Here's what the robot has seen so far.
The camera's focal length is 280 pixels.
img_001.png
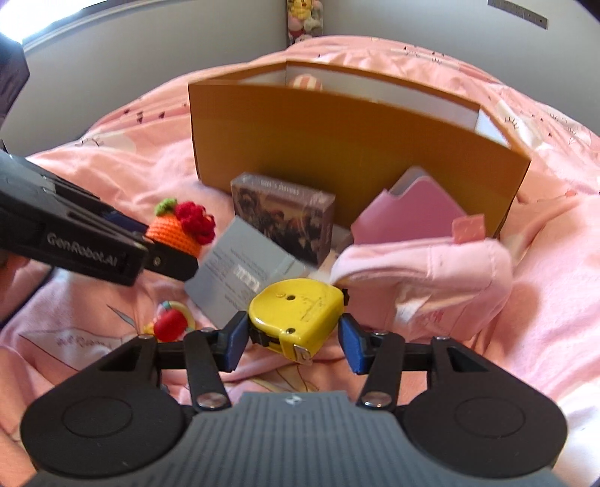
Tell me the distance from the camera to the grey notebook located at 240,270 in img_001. 22.3 centimeters
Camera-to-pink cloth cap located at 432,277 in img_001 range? 14.4 centimeters
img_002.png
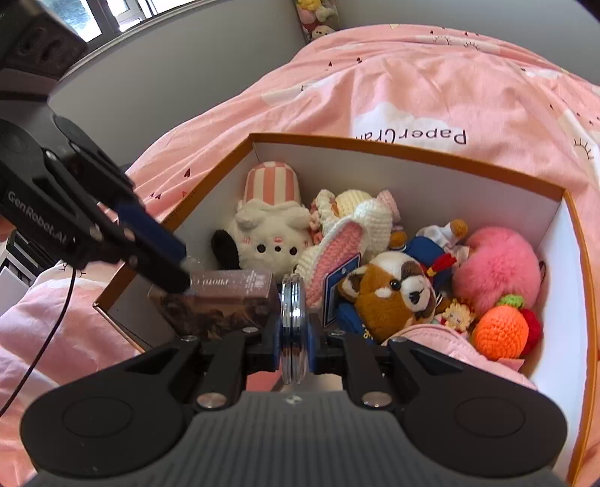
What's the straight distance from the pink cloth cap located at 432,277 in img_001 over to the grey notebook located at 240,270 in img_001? 14.4 centimeters
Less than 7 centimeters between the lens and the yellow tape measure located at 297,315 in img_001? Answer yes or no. no
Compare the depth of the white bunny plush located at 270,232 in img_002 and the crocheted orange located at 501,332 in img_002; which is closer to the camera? the crocheted orange
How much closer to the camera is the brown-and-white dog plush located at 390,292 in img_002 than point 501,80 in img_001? 100.3 centimeters
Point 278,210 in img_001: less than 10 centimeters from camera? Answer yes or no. no
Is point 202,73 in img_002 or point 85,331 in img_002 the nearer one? point 85,331 in img_002
